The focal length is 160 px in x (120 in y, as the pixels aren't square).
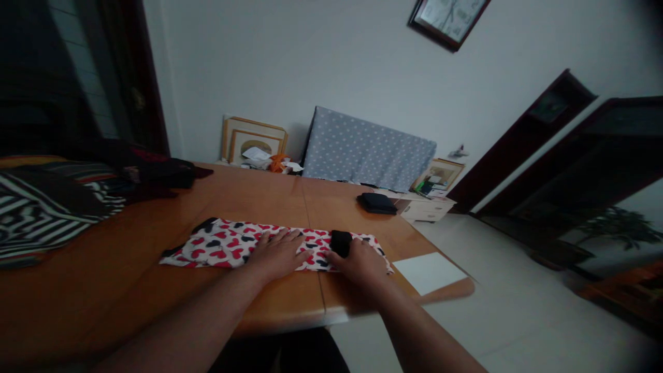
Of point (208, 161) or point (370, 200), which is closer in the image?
point (370, 200)

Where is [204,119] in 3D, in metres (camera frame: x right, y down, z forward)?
(-1.147, -0.848, 1.481)

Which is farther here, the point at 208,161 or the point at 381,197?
the point at 208,161

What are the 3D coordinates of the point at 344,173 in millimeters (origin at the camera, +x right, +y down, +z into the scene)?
(112, -228, 1615)

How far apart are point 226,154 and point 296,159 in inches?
24.48

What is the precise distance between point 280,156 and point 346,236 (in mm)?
1240

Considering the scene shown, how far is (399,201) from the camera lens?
1.80 m

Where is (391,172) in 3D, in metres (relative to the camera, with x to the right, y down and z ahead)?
(0.613, -0.268, 1.743)

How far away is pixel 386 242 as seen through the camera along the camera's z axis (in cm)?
53.9

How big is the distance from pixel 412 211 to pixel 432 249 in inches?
61.98

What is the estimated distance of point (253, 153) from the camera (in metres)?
1.41

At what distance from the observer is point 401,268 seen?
1.404ft

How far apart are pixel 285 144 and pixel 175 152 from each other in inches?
33.04

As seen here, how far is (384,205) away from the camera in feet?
2.40

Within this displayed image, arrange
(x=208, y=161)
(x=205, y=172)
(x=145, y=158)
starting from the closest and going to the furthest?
(x=145, y=158)
(x=205, y=172)
(x=208, y=161)

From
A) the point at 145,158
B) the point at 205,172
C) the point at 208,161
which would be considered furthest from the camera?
the point at 208,161

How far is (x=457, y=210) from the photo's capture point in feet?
9.90

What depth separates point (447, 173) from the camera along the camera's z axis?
2366mm

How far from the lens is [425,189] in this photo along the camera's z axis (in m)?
2.17

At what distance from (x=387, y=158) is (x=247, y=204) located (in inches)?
55.52

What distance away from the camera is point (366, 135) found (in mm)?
1423

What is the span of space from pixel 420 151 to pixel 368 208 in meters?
1.34

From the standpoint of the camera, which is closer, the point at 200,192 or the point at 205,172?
the point at 200,192
